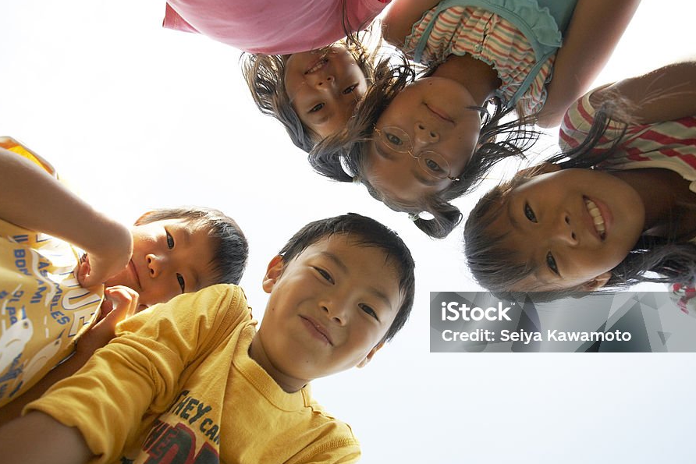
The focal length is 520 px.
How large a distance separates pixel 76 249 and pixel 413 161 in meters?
0.54

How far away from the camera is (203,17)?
83 cm

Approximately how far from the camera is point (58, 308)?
26.6 inches

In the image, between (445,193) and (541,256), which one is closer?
(541,256)

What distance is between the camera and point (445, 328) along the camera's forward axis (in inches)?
44.4

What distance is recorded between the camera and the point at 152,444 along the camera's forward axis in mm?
627

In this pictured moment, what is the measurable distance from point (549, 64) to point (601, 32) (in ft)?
0.30

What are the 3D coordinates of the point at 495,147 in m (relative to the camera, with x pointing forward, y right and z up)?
(0.95, 0.27, 0.15)

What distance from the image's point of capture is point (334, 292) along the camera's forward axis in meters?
0.75

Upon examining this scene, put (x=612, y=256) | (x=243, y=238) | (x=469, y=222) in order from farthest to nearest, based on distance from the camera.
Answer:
(x=243, y=238) → (x=469, y=222) → (x=612, y=256)

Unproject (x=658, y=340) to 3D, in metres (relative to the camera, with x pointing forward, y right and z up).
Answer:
(1.08, 0.65, -0.23)

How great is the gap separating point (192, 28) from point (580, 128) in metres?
0.73

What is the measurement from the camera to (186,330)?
73 cm

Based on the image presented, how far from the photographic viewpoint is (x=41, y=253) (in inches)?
26.7

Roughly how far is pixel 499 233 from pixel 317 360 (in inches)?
13.7

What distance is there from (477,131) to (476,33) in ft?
0.59

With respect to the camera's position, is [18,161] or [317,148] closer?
[18,161]

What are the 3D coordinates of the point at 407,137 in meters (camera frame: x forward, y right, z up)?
(0.88, 0.10, 0.16)

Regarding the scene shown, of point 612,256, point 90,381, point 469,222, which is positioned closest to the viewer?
point 90,381

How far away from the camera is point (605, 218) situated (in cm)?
73

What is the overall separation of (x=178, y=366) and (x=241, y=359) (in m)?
0.09

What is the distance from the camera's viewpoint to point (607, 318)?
1.08m

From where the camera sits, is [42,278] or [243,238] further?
[243,238]
